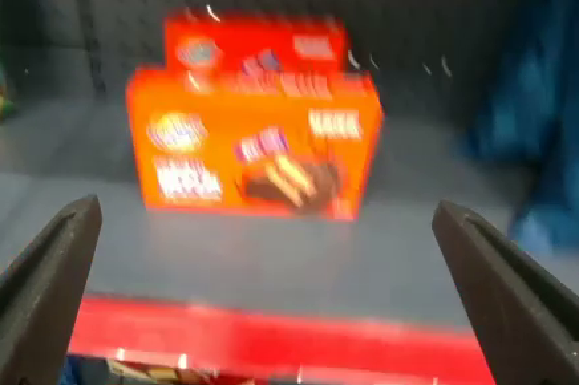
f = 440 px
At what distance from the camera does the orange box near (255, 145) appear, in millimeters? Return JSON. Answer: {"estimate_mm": 322}
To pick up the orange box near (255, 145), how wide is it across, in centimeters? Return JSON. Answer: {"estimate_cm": 10.9}
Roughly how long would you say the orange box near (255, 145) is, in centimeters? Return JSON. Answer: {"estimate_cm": 17.8}
